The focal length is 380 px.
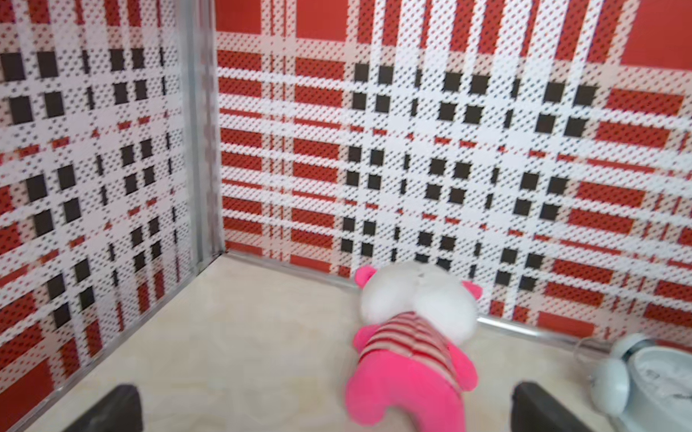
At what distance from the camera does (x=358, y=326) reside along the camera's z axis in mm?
481

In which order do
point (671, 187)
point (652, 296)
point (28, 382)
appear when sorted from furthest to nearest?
point (652, 296)
point (671, 187)
point (28, 382)

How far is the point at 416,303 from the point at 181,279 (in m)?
0.383

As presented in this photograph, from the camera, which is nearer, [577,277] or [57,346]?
[57,346]

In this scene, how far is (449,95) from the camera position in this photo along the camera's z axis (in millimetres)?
465

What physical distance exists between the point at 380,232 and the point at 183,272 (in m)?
0.315

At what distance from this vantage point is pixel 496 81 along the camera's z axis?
0.446 meters

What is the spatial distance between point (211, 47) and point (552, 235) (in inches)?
19.84

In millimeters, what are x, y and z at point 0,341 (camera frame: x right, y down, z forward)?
(-321, 108, 345)

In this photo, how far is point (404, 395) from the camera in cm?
33.0

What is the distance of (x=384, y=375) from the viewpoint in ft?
1.091

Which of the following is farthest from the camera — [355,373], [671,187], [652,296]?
[652,296]

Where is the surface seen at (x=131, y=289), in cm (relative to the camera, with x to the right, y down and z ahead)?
(-28.3, 9.0, 49.6)

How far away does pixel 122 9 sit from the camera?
0.386m

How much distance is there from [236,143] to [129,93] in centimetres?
16.6

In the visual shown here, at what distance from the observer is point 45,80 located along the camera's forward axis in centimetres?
32.7

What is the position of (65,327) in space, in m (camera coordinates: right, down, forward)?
(-0.307, 0.113, 0.411)

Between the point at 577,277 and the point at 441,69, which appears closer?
the point at 441,69

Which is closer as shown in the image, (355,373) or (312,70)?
(355,373)

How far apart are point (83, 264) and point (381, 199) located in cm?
37.3

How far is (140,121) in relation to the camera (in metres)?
0.446

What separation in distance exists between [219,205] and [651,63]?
56.9cm

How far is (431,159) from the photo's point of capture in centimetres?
50.4
